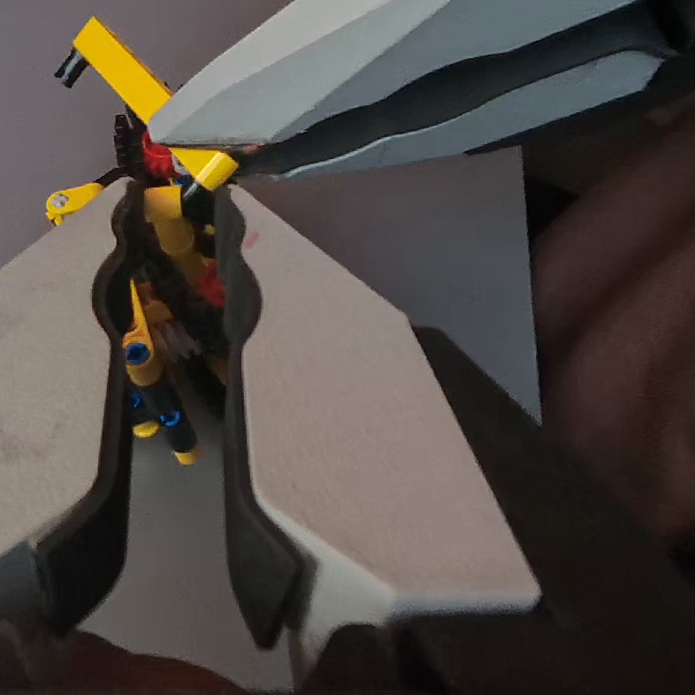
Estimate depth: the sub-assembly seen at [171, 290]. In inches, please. 5.6
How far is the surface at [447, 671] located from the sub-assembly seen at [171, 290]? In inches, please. 3.8
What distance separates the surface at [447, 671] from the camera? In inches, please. 2.6
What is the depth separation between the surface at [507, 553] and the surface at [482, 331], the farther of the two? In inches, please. 8.3
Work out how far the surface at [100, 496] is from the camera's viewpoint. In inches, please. 2.8
